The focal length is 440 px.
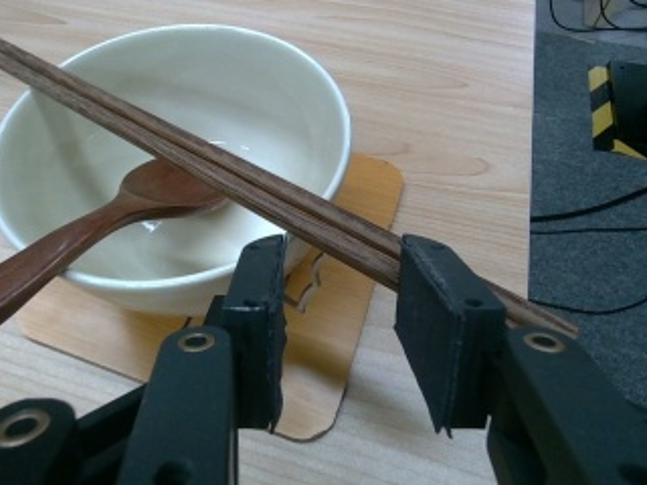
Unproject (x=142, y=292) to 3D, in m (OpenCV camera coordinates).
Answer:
(-0.049, 0.013, 0.116)

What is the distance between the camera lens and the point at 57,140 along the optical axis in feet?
0.54

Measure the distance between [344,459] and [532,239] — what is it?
89.5 cm

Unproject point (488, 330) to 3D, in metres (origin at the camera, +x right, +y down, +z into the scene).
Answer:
(0.027, 0.014, 0.073)

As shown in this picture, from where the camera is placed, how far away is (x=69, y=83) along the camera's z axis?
0.498 ft

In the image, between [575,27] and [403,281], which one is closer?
[403,281]

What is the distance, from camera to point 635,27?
134.1 centimetres

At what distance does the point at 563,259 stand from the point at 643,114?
0.50 m

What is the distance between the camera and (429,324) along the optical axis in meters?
0.08

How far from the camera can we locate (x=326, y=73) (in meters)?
0.16

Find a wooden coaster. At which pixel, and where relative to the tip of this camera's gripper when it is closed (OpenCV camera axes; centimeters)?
[362, 203], offset (1.5, -2.6, 10.1)

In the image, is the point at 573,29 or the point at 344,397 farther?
the point at 573,29

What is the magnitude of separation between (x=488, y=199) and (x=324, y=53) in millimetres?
142

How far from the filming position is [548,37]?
4.279 feet

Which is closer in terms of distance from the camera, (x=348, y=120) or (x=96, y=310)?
(x=348, y=120)

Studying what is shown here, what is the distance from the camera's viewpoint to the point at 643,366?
79.8 cm

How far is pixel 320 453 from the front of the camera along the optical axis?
157mm

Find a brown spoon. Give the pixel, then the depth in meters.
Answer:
(29, 267), 0.105 meters

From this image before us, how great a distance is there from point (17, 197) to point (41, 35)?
0.22 metres
